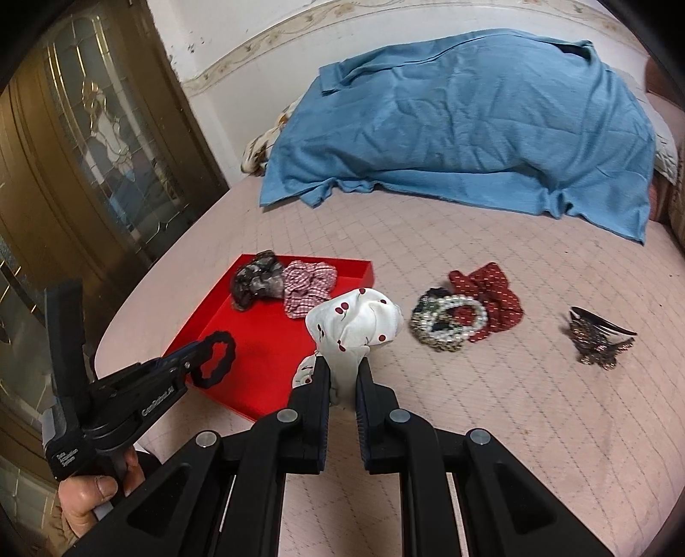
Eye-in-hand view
At what distance from the camera does the surface at (353,74) appear? A rough figure will do. Tell me briefly.
Maybe 59 cm.
The white cherry scrunchie near (355,321) vs the surface at (179,440), which is nearer the lens? Tell me briefly.
the white cherry scrunchie near (355,321)
Am I right that the surface at (422,249) is closer to the camera than the surface at (359,153), or not? Yes or no?
Yes.
Between the surface at (354,432) and the surface at (413,325), which is at greater depth? Tell me briefly.
The surface at (413,325) lies farther out.
